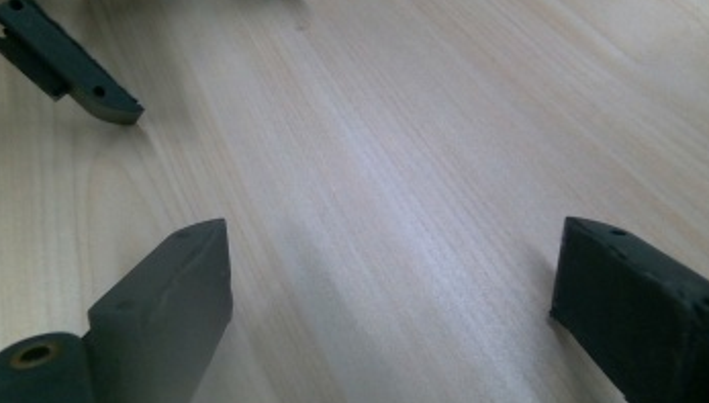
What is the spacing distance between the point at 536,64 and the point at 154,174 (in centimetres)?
12.6

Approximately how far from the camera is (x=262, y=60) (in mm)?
160

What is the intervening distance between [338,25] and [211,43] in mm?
48

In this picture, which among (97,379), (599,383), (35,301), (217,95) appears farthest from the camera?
(217,95)

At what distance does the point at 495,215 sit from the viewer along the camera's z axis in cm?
11.9

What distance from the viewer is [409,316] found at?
10.8cm

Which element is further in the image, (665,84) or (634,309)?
(665,84)

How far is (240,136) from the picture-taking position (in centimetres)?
14.3

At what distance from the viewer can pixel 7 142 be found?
15.5 centimetres

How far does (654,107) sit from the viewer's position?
0.426ft

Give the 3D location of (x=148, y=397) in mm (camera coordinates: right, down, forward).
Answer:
(-30, 28, 63)

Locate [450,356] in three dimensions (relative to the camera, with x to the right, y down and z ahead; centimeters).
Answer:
(2.2, 3.6, 10.2)

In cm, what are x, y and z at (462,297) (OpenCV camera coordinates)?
(2.7, 2.4, 10.9)

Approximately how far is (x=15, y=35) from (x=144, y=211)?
2.24 inches

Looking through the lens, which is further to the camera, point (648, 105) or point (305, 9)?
point (305, 9)

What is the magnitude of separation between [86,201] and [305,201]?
0.230ft

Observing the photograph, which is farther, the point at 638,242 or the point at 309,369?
the point at 309,369

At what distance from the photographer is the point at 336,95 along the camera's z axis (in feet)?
0.482

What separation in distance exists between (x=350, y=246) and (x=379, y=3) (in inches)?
3.91

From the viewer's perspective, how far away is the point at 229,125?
146 mm

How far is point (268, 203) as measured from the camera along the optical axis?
12.9cm

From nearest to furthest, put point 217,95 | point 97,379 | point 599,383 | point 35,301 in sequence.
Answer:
point 97,379
point 599,383
point 35,301
point 217,95

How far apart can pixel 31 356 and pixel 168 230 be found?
0.070 metres
